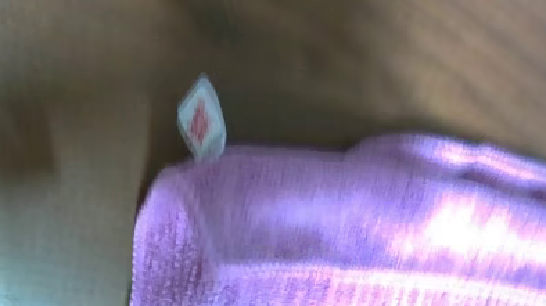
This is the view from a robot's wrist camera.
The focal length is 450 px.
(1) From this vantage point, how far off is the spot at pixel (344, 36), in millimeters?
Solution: 175
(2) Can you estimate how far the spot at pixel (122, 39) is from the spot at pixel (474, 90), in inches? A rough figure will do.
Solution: 6
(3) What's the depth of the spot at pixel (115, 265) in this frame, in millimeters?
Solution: 143
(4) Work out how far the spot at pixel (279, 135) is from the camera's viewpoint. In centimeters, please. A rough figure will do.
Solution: 17
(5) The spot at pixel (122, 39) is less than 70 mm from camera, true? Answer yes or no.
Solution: no
